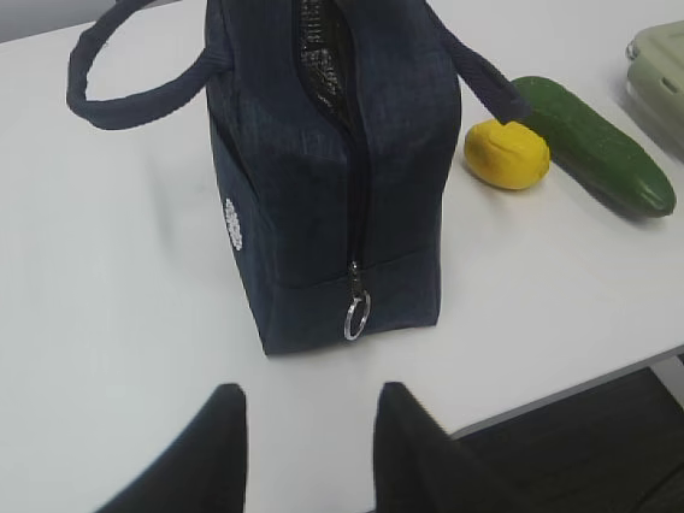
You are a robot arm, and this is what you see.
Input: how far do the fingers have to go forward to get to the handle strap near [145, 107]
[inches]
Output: 6.8 in.
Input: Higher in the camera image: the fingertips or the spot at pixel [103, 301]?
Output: The spot at pixel [103, 301].
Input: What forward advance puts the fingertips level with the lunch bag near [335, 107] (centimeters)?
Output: 16.0 cm.
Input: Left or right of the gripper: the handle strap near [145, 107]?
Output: Left.
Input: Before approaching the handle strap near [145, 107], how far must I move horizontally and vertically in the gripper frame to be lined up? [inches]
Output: 2.8 in left; 1.8 in up.
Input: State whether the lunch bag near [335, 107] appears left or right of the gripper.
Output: Right.
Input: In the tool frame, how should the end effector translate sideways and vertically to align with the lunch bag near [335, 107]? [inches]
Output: 0.5 in right; 1.8 in up.
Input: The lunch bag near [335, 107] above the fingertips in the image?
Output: Yes.
